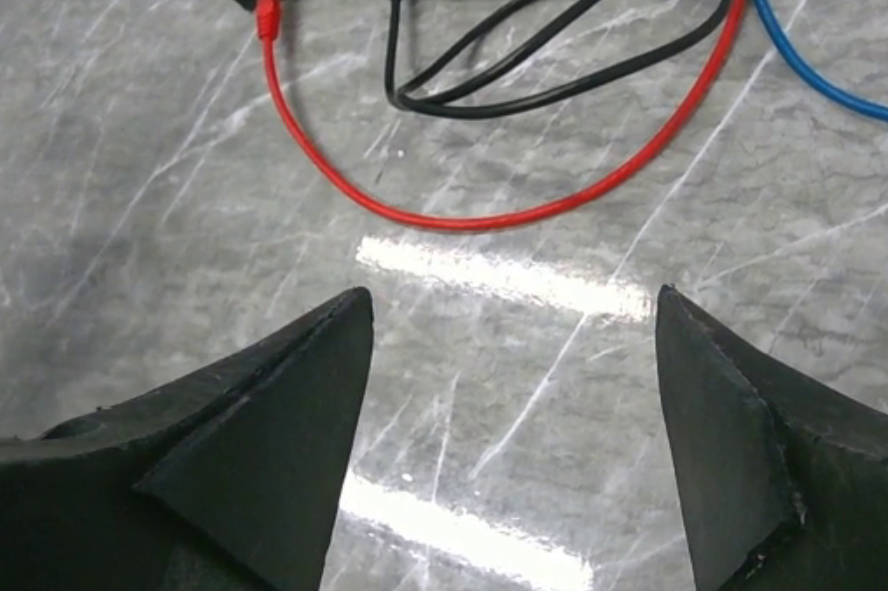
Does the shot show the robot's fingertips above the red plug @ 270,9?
no
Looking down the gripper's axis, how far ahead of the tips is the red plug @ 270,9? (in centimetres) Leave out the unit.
28.3
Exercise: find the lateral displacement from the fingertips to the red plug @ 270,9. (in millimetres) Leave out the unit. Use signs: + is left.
157
